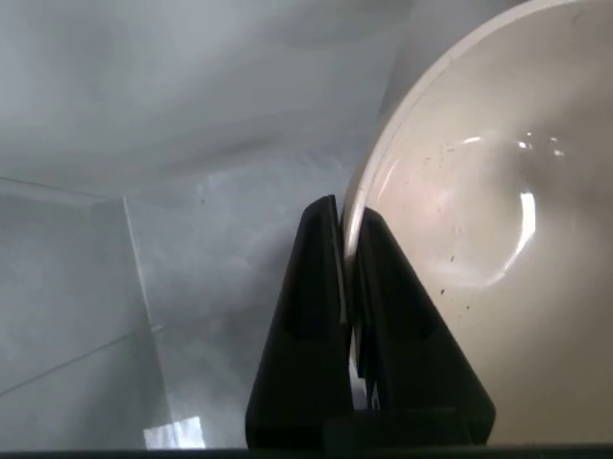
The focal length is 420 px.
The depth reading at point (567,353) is 163 mm.
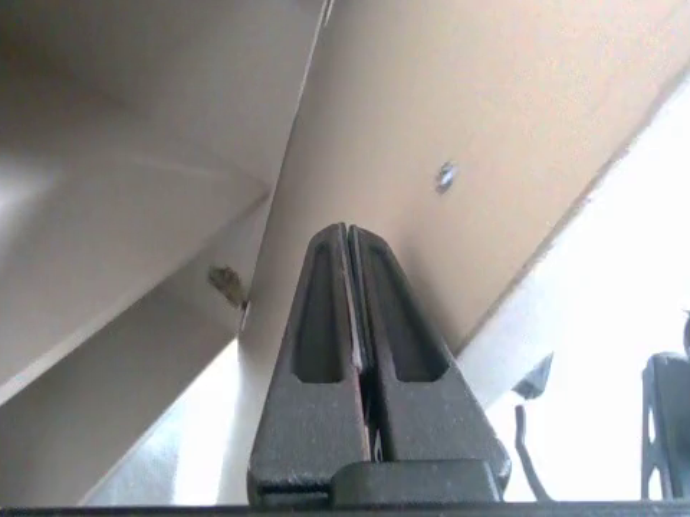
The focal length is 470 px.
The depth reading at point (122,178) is 427 mm.
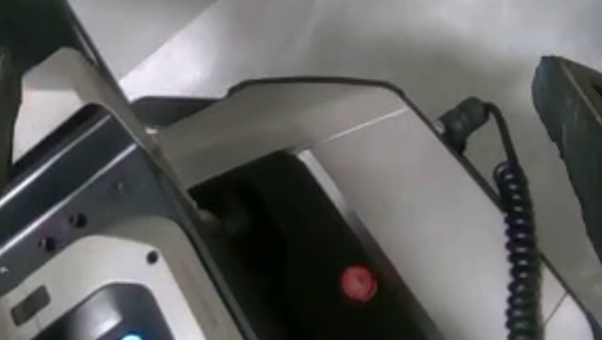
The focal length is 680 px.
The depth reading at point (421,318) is 549 mm.
